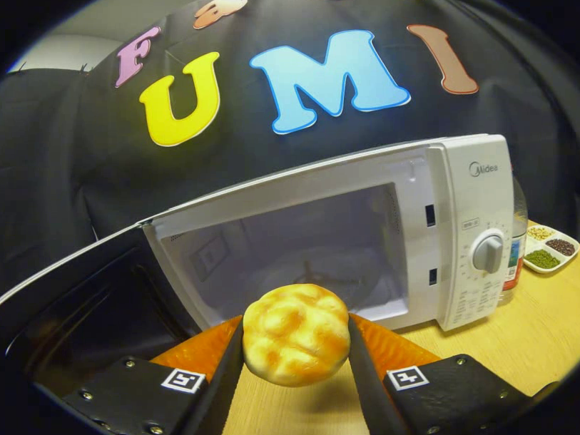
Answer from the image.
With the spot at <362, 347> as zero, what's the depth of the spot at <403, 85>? 33.8 centimetres
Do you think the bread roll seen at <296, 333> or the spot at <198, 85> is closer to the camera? the bread roll seen at <296, 333>
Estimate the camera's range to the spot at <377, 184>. 18.4 centimetres
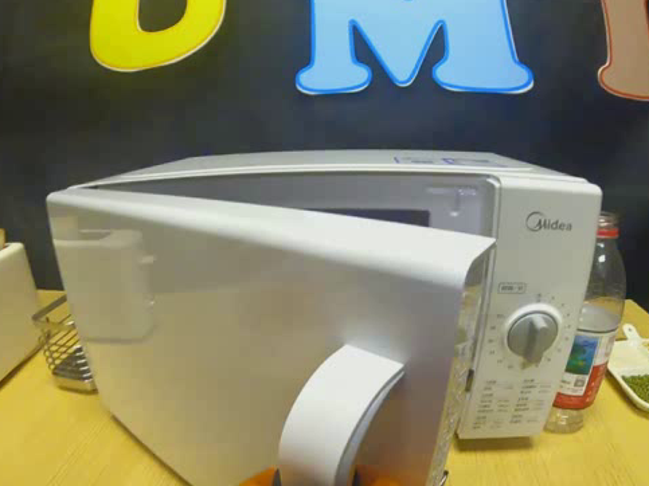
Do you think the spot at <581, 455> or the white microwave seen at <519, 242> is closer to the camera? the white microwave seen at <519, 242>
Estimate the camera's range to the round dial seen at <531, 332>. 27.0 centimetres
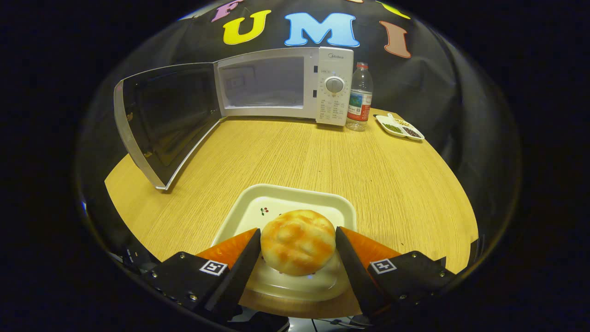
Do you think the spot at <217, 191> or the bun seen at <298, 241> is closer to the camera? the bun seen at <298, 241>
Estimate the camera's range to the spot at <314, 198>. 20.0 centimetres
